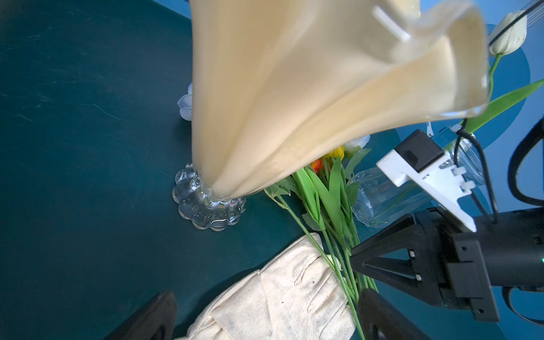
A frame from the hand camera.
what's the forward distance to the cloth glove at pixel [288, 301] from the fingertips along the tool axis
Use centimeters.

7.8

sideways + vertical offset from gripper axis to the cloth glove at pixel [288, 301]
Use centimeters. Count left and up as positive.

-2.2, -13.0

